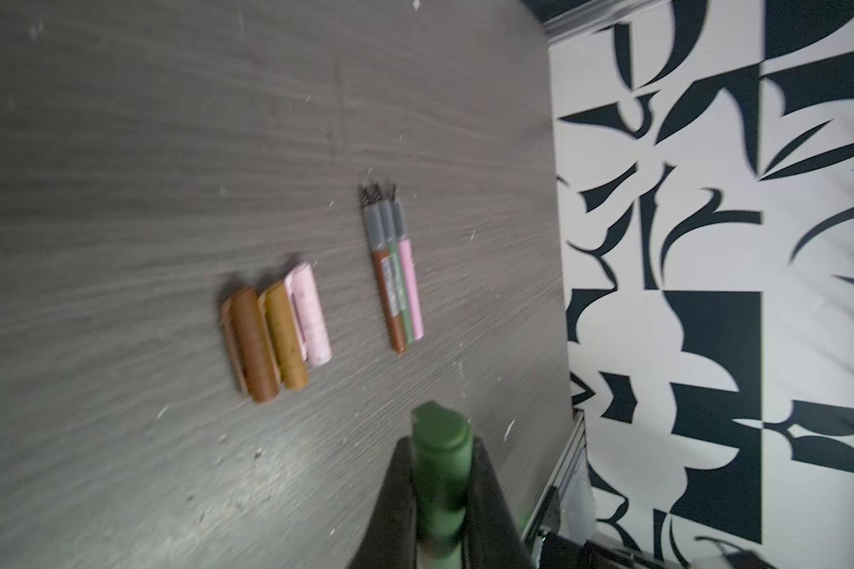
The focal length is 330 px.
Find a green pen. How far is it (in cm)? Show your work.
Pixel: (379, 196)
Endpoints: (380, 185), (412, 340)
Size in the image = sqrt((412 - 380)^2 + (340 - 185)^2) = 158 px
True size ≈ 12.1 cm
Depth = focal length * true size / size in the image = 330 * 12.1 / 158 = 25.3 cm
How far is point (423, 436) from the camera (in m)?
0.067
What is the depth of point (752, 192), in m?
0.527
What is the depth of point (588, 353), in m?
0.715
